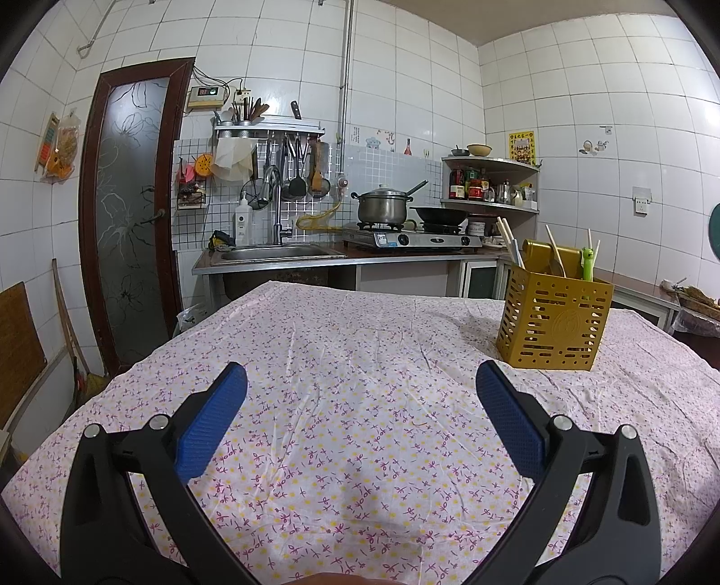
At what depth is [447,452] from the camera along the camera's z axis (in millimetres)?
192

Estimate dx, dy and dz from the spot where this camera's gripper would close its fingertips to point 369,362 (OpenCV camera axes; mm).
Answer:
(12, 56, 201)

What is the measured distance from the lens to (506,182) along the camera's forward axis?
5.590 ft

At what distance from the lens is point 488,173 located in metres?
1.876

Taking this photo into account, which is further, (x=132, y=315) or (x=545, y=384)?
(x=132, y=315)

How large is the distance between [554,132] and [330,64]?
64.19 inches

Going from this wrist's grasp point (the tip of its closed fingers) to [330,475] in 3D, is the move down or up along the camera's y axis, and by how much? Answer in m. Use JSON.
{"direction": "down", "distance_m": 0.102}

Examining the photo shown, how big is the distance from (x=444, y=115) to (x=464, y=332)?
2.008 metres

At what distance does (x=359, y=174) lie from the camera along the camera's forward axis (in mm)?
1593

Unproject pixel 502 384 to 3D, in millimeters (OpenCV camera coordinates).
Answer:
(50, 34, 84)

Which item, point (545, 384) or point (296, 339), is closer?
point (545, 384)

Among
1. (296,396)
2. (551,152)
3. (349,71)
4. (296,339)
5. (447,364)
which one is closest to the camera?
(296,396)

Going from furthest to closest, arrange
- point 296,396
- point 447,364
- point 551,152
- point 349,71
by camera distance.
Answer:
point 551,152
point 349,71
point 447,364
point 296,396

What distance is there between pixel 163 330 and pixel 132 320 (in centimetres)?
21.6

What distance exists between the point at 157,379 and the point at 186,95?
1558 mm

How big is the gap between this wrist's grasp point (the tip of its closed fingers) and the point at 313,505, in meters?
0.113

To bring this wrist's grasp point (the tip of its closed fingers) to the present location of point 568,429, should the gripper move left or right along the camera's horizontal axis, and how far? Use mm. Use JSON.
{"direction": "right", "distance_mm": 60}

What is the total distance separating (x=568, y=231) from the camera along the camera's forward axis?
150.3 centimetres

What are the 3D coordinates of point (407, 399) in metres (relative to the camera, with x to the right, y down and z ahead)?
(0.049, 0.113, 0.262)

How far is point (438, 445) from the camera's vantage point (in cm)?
20.0

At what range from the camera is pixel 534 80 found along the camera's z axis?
139.4cm

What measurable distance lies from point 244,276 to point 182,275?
629 millimetres

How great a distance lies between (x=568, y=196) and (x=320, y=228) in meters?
1.702

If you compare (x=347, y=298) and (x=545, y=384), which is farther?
(x=347, y=298)

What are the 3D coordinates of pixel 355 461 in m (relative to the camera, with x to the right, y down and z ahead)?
(-0.003, 0.132, 0.183)

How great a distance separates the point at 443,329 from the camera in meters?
0.436

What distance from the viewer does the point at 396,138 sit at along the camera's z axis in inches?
65.07
